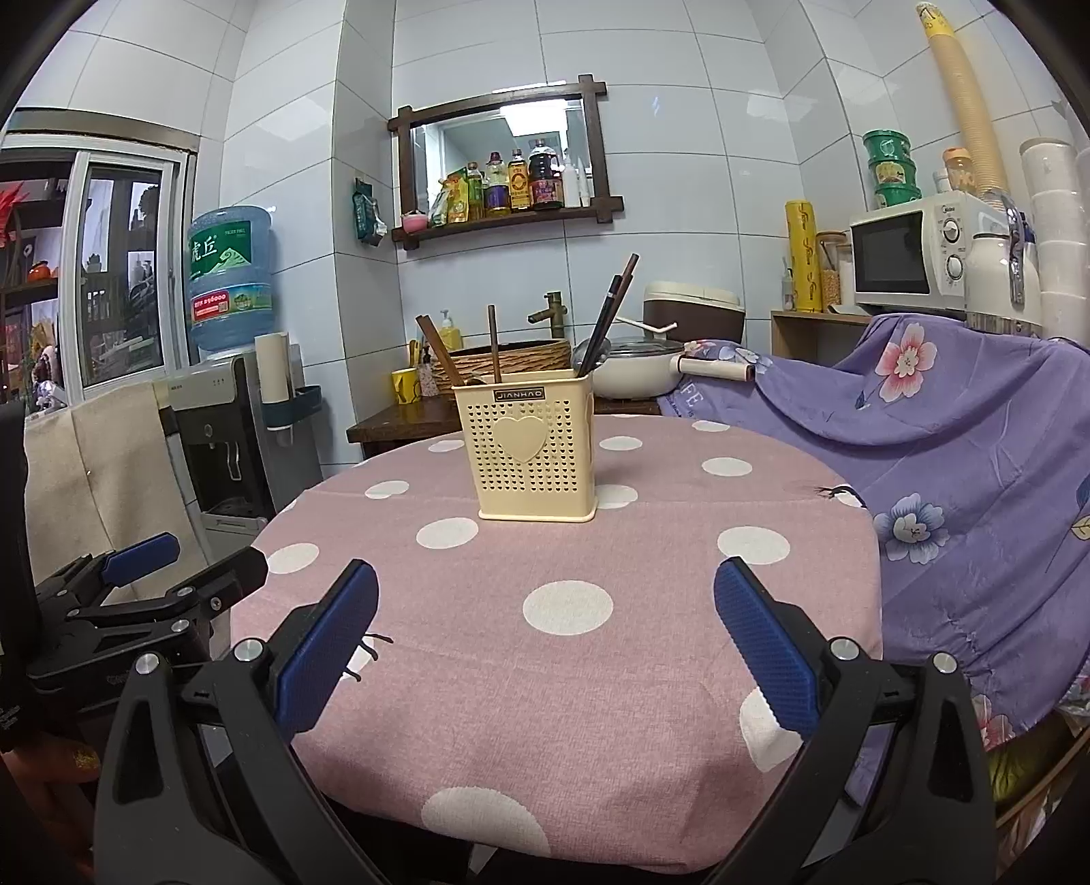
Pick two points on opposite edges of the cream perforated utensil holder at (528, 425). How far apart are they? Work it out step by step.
Physical size ~ 13.4 cm
Opposite edges: (467, 453), (591, 444)
Apparent size = sqrt((591 - 467)**2 + (453 - 444)**2) = 124 px
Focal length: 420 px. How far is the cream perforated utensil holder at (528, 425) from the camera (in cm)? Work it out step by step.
Depth = focal length * physical size / apparent size = 420 * 13.4 / 124 = 45.4 cm
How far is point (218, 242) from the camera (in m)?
0.730
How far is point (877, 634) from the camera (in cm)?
21.8
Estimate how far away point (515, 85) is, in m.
1.097
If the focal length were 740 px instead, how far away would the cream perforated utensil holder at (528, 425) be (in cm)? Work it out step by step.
Depth = focal length * physical size / apparent size = 740 * 13.4 / 124 = 80.0 cm
